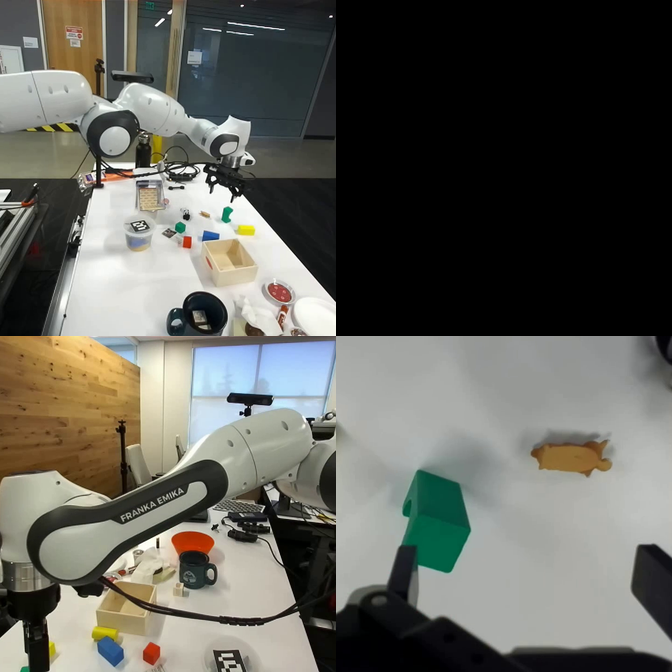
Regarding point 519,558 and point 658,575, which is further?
point 519,558

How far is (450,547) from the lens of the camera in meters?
0.208

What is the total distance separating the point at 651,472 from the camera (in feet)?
0.929

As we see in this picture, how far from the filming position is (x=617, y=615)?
33.9cm

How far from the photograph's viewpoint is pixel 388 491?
0.253 m

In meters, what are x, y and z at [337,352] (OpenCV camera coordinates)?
(-0.090, -0.083, 0.211)

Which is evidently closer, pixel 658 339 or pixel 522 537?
pixel 658 339

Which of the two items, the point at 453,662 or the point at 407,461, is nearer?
the point at 453,662

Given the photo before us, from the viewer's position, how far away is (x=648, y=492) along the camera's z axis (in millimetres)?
290

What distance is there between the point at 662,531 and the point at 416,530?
0.626 ft

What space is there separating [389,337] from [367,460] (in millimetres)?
72

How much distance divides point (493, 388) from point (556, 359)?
3.8 cm

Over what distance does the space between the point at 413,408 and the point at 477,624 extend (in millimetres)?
176

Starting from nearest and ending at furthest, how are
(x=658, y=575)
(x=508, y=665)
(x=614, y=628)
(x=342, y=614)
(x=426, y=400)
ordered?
(x=508, y=665) < (x=342, y=614) < (x=658, y=575) < (x=426, y=400) < (x=614, y=628)

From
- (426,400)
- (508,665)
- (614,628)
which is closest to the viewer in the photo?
(508,665)

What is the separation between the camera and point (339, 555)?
0.871 feet

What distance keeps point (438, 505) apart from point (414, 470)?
0.046 m

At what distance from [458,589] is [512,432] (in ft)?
0.406

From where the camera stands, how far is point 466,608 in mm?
308

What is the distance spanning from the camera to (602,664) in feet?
0.310

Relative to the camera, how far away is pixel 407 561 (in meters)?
0.138

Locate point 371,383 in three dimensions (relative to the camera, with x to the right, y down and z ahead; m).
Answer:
(-0.075, -0.068, 0.221)

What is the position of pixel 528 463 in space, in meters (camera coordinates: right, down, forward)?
(0.015, -0.026, 0.263)
